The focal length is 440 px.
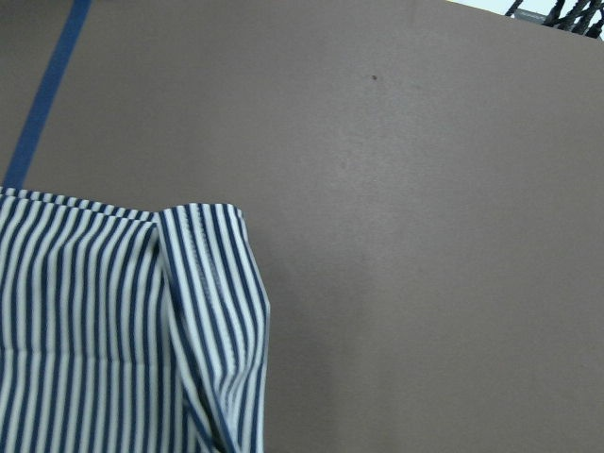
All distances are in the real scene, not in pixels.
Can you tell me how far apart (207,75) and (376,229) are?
0.453 ft

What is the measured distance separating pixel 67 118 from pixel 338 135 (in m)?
0.155

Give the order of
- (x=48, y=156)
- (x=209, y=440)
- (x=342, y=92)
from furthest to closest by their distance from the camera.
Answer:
1. (x=342, y=92)
2. (x=48, y=156)
3. (x=209, y=440)

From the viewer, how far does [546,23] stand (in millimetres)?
403

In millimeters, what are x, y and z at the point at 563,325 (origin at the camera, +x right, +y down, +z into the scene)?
(152, 58, 254)

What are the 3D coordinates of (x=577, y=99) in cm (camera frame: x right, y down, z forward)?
(19.3, -8.9, 30.7)

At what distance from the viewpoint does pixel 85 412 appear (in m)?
0.195

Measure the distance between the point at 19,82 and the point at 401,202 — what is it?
230 mm

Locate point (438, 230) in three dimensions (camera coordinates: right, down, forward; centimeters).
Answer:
(8.0, 0.3, 26.0)

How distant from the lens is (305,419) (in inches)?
8.54

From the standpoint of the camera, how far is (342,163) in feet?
0.862

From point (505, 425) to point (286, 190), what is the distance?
174 millimetres

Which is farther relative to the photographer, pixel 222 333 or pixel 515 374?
pixel 515 374

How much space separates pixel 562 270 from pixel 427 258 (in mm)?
87

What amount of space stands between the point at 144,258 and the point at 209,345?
0.185ft

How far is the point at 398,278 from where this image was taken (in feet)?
0.810

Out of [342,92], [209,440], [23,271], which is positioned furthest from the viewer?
[342,92]

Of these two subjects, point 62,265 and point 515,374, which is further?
point 515,374

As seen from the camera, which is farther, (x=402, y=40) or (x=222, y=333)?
(x=402, y=40)

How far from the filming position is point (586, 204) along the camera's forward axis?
0.282m

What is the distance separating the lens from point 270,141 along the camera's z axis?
10.22 inches

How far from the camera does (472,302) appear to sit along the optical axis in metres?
0.249

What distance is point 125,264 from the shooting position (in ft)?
0.684
